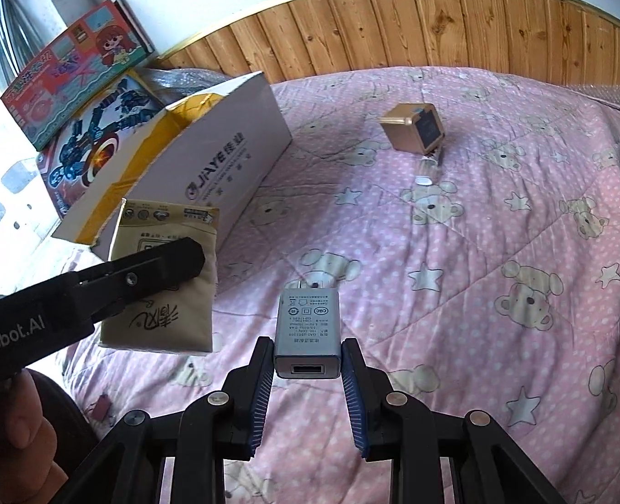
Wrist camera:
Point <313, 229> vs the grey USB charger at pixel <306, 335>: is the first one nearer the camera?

Nope.

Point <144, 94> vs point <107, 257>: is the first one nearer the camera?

Nope.

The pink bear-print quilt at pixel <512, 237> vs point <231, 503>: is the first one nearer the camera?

Nope.

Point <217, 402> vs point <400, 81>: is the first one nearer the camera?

Yep.

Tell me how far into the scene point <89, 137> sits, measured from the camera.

583 mm.

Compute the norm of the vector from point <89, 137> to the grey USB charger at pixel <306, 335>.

875 mm.

